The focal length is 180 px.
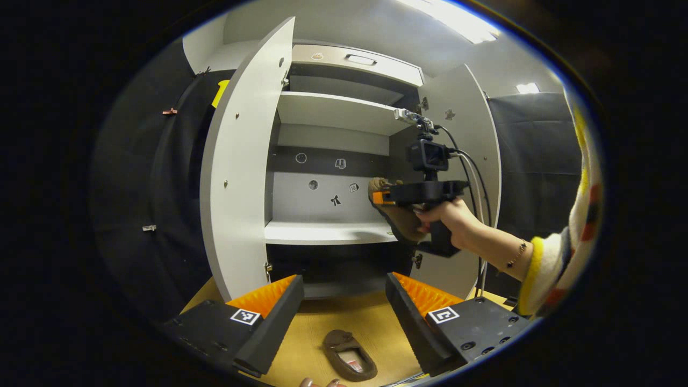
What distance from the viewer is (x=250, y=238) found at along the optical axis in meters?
0.269

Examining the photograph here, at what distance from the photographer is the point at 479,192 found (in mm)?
303

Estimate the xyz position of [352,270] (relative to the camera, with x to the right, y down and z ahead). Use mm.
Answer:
(34, 303, 576)

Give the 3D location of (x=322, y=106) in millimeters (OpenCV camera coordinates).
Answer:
(-66, -337, 490)

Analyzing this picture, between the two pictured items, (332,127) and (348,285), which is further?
(332,127)

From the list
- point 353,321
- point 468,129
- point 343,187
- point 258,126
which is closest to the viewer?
point 258,126

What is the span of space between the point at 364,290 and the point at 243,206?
424 mm

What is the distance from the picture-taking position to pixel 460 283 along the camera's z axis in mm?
303

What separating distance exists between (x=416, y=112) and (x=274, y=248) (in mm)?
806

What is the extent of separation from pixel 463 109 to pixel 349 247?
0.699 meters

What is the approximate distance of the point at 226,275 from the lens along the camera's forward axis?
15.1cm

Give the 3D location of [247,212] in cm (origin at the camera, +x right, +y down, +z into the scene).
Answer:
(-16.2, 2.9, 26.0)

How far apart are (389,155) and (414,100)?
30.7 centimetres

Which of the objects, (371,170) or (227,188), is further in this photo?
(371,170)

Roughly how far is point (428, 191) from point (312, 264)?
54.6 cm

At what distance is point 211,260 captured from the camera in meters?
0.135

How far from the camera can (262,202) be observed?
0.363 metres

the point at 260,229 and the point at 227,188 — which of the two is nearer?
the point at 227,188

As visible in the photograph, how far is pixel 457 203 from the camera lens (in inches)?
8.38

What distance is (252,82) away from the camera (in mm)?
172

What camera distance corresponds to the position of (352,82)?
536mm

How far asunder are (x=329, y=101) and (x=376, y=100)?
0.347 m

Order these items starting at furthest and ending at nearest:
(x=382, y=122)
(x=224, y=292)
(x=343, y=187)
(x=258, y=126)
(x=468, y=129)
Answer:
(x=343, y=187)
(x=382, y=122)
(x=468, y=129)
(x=258, y=126)
(x=224, y=292)
